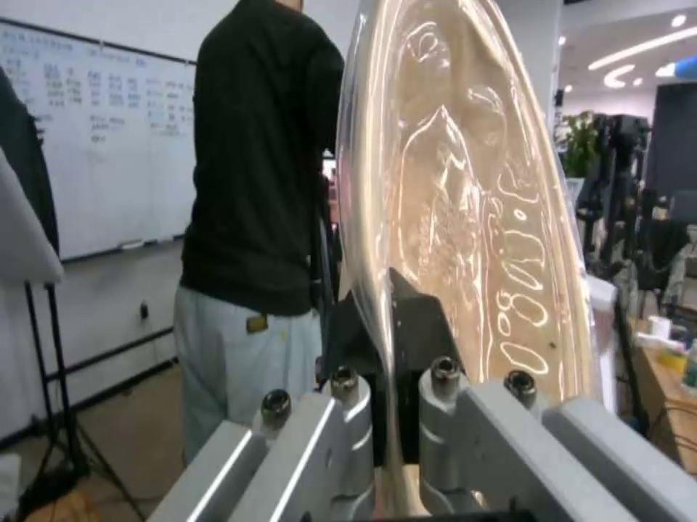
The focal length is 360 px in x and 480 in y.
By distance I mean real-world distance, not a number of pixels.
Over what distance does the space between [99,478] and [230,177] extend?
174.2cm

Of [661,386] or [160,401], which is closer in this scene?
[661,386]

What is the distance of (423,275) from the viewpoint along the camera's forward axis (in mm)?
181

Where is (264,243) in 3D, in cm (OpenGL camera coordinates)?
(-19.1, 4.0, -82.2)

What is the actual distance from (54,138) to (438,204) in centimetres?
242.5

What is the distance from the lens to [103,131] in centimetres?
207.9

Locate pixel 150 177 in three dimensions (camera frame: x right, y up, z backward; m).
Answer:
(-1.303, 0.440, -2.339)

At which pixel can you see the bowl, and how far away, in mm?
[465, 218], 188 mm

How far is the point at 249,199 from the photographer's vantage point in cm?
80.0

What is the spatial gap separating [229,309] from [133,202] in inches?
73.86

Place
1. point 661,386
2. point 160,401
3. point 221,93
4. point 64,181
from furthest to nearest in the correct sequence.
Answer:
point 160,401, point 64,181, point 661,386, point 221,93

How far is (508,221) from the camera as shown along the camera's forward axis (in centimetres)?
18.7

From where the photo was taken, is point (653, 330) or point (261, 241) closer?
point (261, 241)

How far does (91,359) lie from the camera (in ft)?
7.625

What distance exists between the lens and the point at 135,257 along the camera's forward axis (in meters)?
2.478

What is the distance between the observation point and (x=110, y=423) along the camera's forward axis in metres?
2.230

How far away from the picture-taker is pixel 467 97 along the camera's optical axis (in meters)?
0.188

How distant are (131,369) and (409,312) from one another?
2941 millimetres
